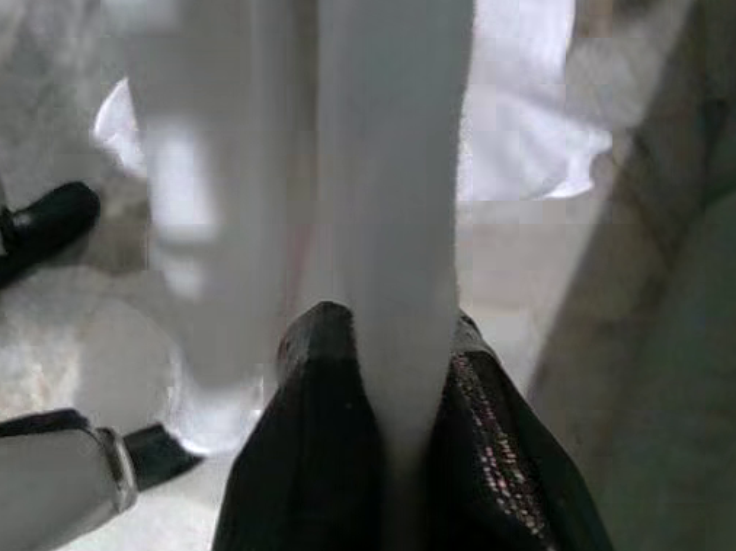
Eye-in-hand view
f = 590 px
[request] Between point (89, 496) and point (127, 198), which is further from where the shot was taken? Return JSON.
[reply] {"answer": "point (127, 198)"}
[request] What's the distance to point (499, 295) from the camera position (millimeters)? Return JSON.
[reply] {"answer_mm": 764}
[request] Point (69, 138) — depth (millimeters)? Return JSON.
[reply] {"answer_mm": 722}
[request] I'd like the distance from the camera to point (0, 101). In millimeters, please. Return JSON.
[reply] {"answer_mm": 724}
